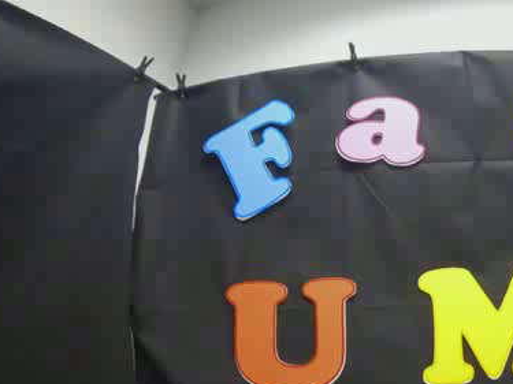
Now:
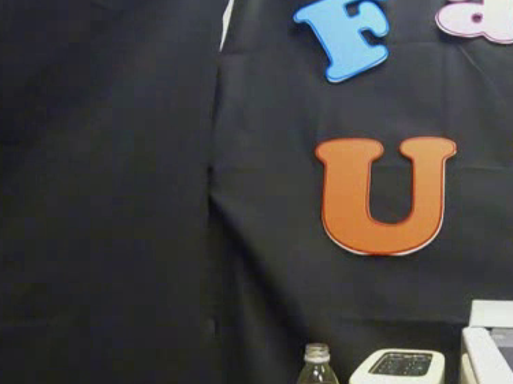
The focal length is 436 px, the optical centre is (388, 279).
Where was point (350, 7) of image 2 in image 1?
[255, 134]
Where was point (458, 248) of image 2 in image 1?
[363, 383]
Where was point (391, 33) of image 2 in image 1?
[295, 162]
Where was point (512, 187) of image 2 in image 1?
[413, 322]
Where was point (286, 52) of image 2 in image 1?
[199, 184]
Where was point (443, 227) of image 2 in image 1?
[347, 366]
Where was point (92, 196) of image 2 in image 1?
[27, 342]
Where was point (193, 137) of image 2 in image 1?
[114, 279]
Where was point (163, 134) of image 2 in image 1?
[86, 279]
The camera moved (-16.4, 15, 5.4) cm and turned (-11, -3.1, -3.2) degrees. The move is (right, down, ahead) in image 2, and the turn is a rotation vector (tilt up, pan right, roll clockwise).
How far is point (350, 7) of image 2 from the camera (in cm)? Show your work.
Same point in image 1: (255, 134)
Lens distortion: too large to triangulate
Depth ≈ 92.1 cm
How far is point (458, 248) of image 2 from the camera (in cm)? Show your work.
Same point in image 1: (363, 383)
Lens distortion: too large to triangulate
Depth ≈ 91.3 cm
